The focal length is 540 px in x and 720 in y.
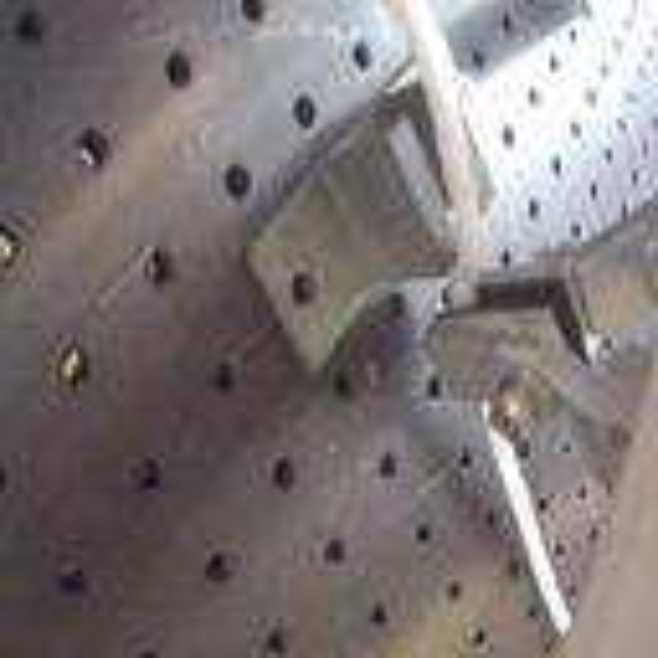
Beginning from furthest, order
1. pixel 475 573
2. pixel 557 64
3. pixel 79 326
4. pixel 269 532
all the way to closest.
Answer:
pixel 557 64, pixel 475 573, pixel 269 532, pixel 79 326

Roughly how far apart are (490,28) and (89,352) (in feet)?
0.508

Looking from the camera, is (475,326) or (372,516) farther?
(372,516)

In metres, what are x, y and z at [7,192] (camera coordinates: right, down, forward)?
(-0.065, -0.021, 0.094)

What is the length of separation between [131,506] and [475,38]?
0.153 meters

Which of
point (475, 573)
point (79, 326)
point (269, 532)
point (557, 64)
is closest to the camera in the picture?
point (79, 326)

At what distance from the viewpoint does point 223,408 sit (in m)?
0.123

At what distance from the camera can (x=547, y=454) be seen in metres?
0.204

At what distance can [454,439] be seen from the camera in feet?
0.557

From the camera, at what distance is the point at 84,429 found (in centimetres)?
10.5

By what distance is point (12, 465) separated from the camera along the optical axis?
9.6 centimetres

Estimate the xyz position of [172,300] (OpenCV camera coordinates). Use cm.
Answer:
(-3.6, -0.5, 11.5)

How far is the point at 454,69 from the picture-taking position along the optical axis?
0.158 meters

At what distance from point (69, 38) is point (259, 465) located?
3.39 inches

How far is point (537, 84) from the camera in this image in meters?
0.195

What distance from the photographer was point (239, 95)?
0.123 m

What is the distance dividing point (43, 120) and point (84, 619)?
81mm

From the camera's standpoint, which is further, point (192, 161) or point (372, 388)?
point (372, 388)

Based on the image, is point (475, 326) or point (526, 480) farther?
point (526, 480)

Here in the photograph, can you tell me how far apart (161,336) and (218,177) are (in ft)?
0.100

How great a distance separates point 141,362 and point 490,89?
0.135 m

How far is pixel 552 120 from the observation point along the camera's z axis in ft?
0.661

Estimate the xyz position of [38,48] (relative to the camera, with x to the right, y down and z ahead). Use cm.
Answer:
(-6.1, -4.4, 9.5)
